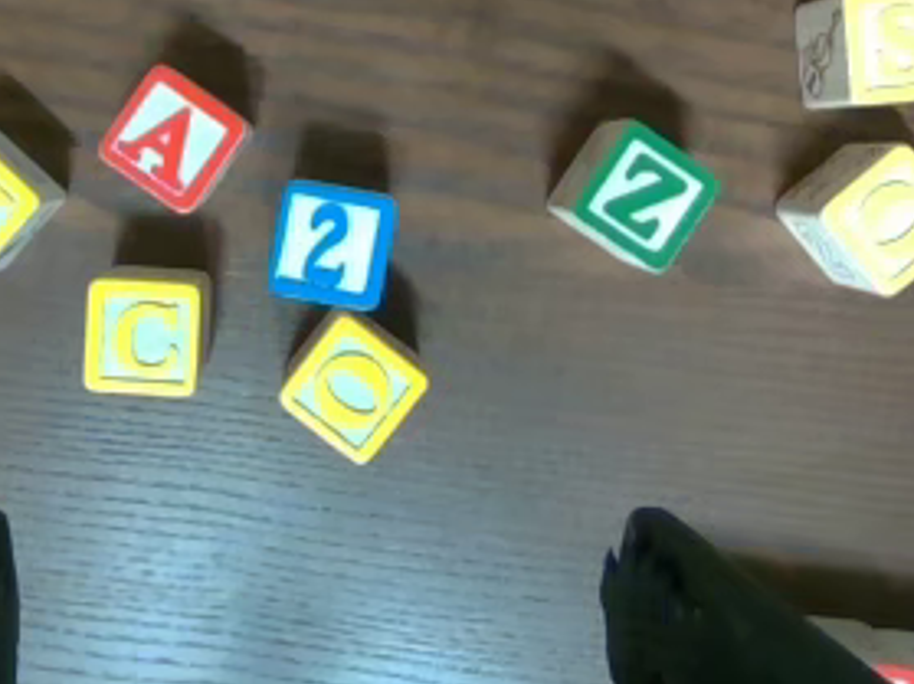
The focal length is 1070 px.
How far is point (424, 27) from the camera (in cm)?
30.5
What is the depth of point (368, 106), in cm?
30.6
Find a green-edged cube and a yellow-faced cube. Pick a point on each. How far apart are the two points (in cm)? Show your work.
Green-edged cube: at (633, 198), depth: about 27.6 cm
Yellow-faced cube: at (355, 384), depth: about 27.9 cm
Offset across the image: about 8.7 cm
Depth offset = 27.9 - 27.6 = 0.3 cm
Distance = sqrt(offset across the image^2 + depth offset^2) = sqrt(8.7^2 + 0.3^2) = 8.7 cm
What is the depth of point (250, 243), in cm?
30.9
